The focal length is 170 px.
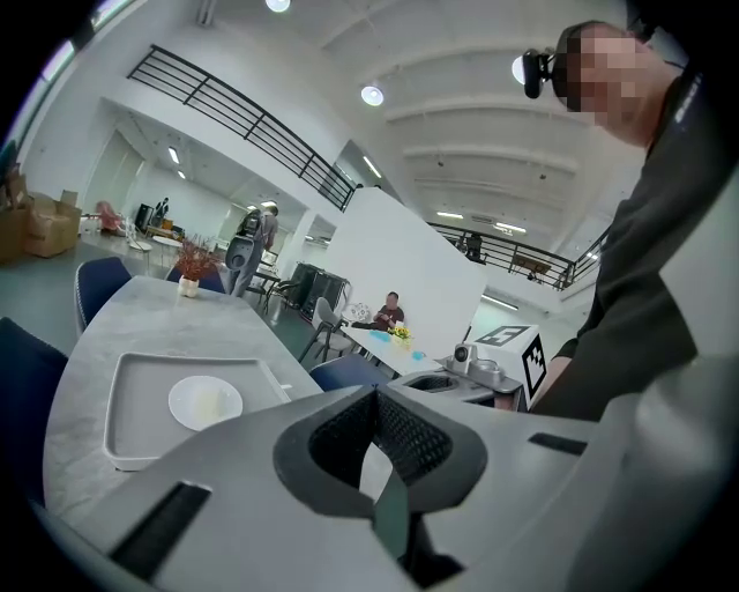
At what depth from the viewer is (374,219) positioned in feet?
12.17

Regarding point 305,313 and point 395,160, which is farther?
point 395,160

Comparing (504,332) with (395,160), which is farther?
(395,160)

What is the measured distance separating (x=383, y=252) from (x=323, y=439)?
3473 mm

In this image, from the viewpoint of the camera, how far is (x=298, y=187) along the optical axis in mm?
3447

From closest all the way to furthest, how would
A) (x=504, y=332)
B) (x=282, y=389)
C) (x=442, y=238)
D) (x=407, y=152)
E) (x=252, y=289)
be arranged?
(x=504, y=332), (x=282, y=389), (x=252, y=289), (x=442, y=238), (x=407, y=152)

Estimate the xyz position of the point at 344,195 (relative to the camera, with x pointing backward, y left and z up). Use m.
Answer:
(-4.476, 0.749, 2.826)

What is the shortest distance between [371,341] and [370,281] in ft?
7.26

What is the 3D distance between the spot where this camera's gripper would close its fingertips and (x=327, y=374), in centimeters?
67.8

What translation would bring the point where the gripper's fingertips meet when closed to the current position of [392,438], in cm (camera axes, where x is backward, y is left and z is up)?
(2.6, -0.4, -2.8)

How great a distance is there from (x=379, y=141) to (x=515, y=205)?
431.2 centimetres

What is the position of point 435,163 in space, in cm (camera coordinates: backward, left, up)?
(-424.8, -189.8, 392.4)

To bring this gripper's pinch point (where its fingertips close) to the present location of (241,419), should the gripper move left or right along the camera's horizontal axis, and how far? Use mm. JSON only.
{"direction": "left", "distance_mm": 65}

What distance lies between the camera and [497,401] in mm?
131

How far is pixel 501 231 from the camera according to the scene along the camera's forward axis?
4.69m

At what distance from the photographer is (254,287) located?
2485 mm

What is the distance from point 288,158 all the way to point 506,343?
4.61 metres

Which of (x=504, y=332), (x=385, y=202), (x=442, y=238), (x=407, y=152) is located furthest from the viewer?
(x=407, y=152)

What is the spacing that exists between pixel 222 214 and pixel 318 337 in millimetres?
5180

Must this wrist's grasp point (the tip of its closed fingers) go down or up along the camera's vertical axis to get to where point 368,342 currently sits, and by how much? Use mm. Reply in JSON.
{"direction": "down", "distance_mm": 279}

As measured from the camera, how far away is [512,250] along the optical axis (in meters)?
3.56

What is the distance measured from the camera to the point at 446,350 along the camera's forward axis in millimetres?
2528

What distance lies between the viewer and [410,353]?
1326 mm

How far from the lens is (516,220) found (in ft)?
13.66

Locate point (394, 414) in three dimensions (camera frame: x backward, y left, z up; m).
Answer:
(-0.085, -0.013, -0.065)

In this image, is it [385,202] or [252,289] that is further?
[385,202]

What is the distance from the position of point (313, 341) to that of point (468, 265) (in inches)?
101.81
